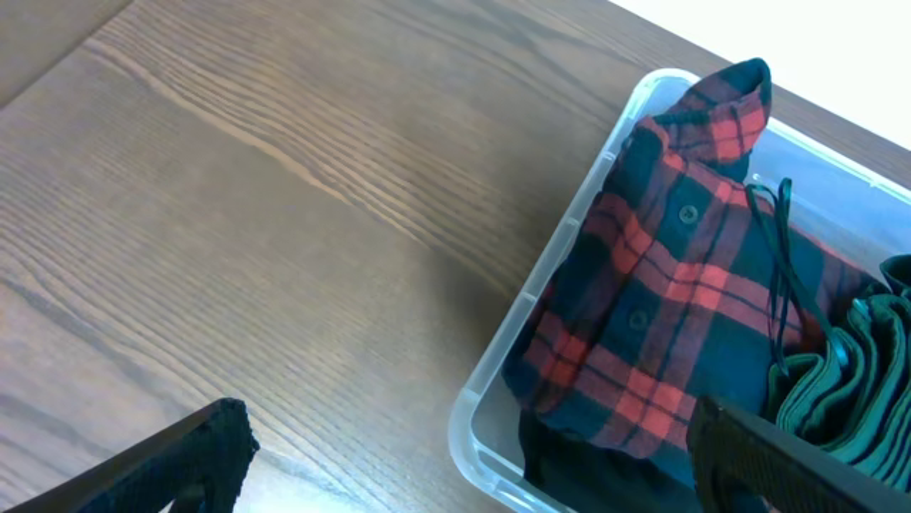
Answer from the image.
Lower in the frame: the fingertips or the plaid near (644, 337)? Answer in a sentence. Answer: In the frame, the fingertips appear lower than the plaid near (644, 337).
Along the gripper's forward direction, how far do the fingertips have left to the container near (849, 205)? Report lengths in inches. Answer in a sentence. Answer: The approach depth from the fingertips to the container near (849, 205) is about 8.3 inches.
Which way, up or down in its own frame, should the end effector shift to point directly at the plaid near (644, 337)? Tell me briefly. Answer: The gripper should go down.
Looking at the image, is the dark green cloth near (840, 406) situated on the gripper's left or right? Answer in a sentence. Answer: Relative to my fingers, the dark green cloth near (840, 406) is on my right.
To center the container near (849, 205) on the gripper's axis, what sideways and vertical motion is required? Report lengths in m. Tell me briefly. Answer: Go 0.252 metres right and 0.027 metres down.
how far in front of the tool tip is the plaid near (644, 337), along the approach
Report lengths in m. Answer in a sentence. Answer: Along where the gripper points, the separation between its tips and the plaid near (644, 337) is 0.132 metres.
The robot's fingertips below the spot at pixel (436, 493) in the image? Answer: No.
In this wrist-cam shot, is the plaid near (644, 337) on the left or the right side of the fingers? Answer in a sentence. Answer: The lateral correction needed for the plaid near (644, 337) is to the right.
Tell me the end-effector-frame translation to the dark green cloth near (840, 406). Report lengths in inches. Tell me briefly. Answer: Shift 7.7 inches right, 3.9 inches down and 4.2 inches forward.
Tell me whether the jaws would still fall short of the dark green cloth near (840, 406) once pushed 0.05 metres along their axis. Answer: yes
